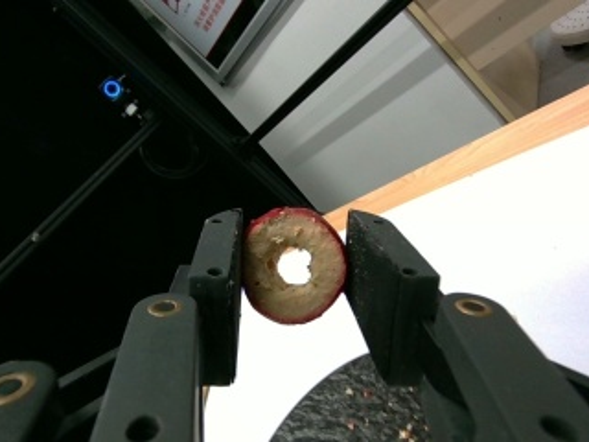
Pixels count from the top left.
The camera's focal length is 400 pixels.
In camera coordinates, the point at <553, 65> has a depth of 1696 mm.
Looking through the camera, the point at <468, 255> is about 310 mm away.
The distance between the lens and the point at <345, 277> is 110 mm.
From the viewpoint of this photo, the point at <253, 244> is 112 mm away.
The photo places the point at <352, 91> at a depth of 1562 mm.
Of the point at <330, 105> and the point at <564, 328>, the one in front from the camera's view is the point at <564, 328>.
